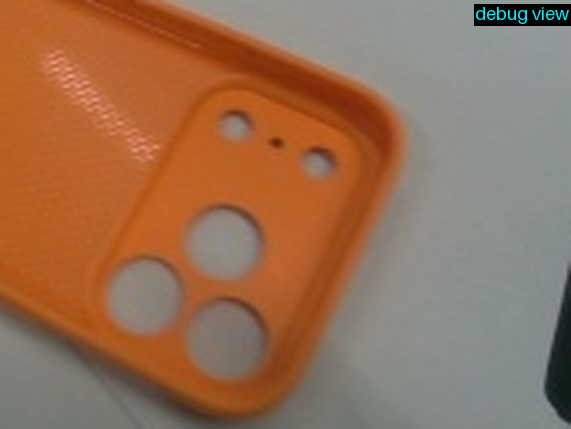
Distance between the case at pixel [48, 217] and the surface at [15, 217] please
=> 0.8 centimeters.
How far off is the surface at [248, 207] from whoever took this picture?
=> 16.3 centimeters.
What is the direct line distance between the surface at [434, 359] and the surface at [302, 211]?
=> 4.0 centimeters.
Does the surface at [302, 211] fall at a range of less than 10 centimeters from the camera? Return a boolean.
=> False
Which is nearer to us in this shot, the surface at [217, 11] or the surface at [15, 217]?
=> The surface at [15, 217].
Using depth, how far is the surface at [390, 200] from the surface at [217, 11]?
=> 6.1 centimeters.
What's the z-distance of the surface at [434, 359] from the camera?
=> 16.0 centimeters.
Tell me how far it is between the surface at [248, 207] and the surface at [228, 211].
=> 0.5 centimeters.
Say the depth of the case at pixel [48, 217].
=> 15.6 centimeters.
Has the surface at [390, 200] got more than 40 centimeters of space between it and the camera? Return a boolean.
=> False
